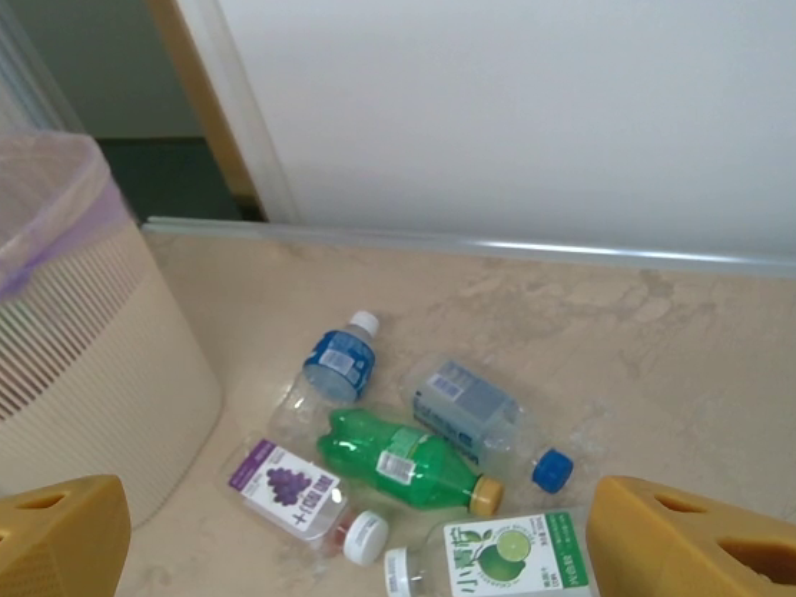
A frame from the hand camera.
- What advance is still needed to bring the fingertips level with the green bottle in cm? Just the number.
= 27.8
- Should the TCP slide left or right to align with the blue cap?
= right
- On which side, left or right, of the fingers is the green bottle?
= right
